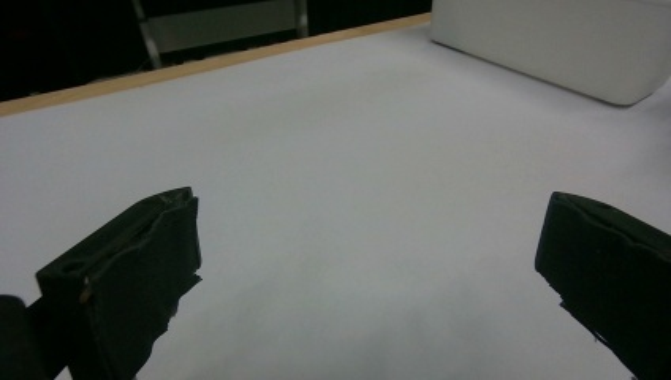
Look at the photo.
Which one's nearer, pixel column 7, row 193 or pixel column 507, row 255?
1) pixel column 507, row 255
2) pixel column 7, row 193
1
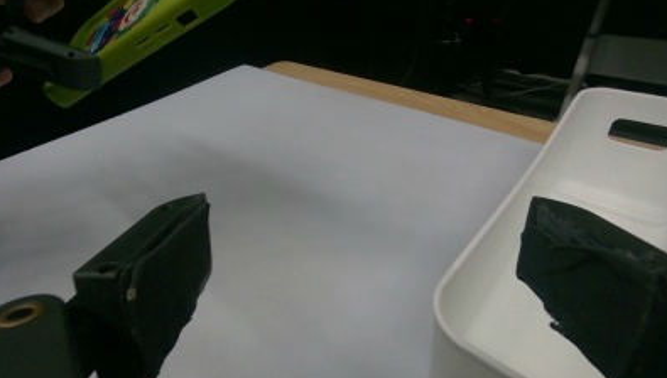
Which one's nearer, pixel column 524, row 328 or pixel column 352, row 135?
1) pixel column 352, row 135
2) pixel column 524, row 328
2
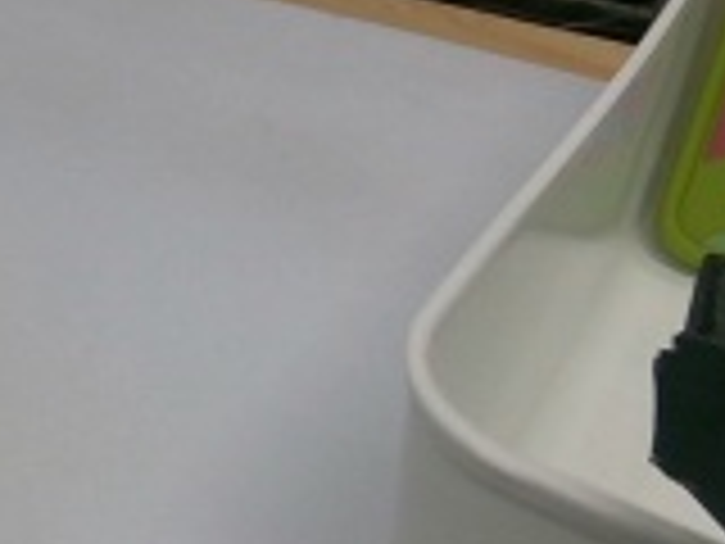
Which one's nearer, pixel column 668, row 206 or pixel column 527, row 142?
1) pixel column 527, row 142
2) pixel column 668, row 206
2
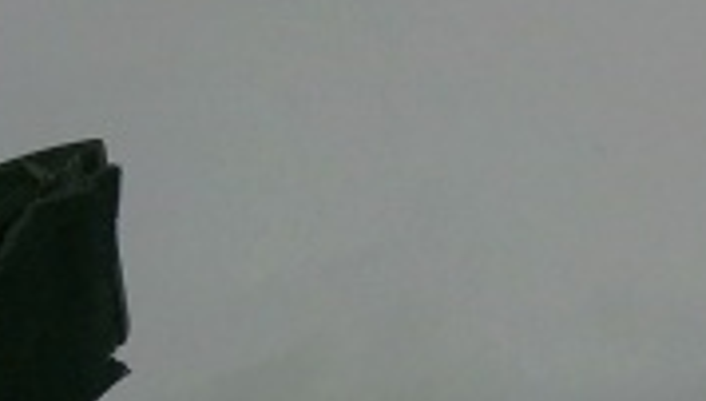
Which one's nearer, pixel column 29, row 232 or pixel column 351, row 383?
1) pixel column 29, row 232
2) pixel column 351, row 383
1
